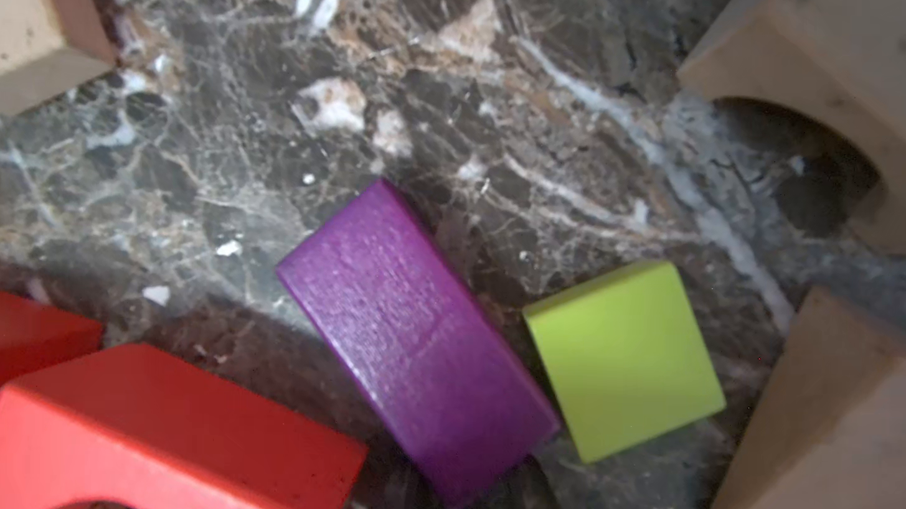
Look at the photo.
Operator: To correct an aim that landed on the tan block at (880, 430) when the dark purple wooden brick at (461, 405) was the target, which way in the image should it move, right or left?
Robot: left
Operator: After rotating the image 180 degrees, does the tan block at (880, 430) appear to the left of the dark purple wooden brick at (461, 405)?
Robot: yes
